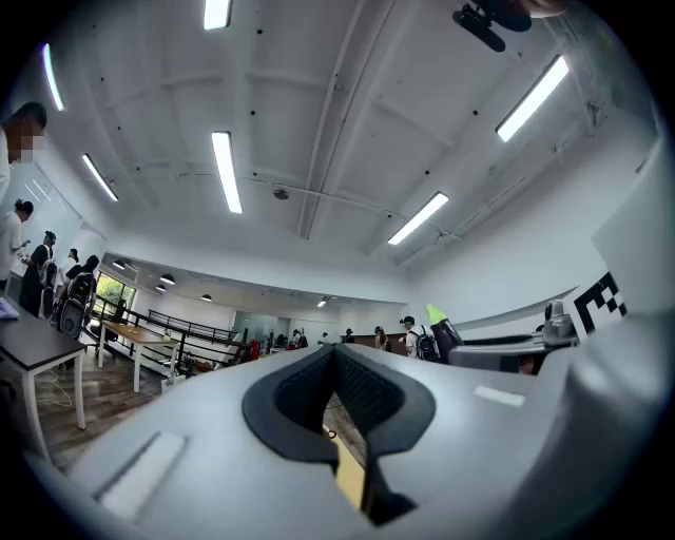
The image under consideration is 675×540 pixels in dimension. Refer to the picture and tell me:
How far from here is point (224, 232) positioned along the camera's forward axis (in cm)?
326.0

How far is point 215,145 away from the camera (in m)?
1.18

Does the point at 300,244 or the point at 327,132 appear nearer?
the point at 327,132

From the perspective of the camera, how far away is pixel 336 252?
397.8 cm

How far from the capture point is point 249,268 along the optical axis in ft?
10.37

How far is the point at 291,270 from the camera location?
3434mm

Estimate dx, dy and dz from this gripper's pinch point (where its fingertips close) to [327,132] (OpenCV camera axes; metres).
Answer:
(-0.109, -1.922, 1.683)

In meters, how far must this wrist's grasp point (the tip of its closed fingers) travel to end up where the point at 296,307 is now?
6.05

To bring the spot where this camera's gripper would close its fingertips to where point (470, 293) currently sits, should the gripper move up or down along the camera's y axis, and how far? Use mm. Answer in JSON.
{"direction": "down", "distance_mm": 455}

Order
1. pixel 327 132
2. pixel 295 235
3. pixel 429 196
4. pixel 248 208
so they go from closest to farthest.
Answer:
pixel 327 132 → pixel 429 196 → pixel 248 208 → pixel 295 235

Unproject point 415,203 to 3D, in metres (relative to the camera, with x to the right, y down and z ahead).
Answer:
(1.528, -1.252, 2.734)

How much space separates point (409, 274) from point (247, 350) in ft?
14.49

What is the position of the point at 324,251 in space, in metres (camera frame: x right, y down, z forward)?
(-0.260, -0.417, 3.881)

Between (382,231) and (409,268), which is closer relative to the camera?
(382,231)

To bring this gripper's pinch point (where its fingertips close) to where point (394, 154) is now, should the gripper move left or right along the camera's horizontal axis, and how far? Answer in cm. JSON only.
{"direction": "right", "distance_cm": 88.2}

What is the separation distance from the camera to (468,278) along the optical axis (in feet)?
8.93

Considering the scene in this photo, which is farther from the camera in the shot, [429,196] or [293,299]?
[293,299]

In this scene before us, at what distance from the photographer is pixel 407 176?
7.478 ft

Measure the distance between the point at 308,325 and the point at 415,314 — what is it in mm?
3707

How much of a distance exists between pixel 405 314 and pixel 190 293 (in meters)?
7.94

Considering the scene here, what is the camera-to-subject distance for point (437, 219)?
299.0cm

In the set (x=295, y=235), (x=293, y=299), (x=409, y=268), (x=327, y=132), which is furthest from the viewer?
(x=293, y=299)

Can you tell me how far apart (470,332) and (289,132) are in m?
4.70

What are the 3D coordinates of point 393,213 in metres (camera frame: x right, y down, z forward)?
(0.961, -0.897, 2.436)

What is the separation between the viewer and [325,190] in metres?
2.54

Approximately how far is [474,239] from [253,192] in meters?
4.67

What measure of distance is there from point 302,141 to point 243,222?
2.45 meters
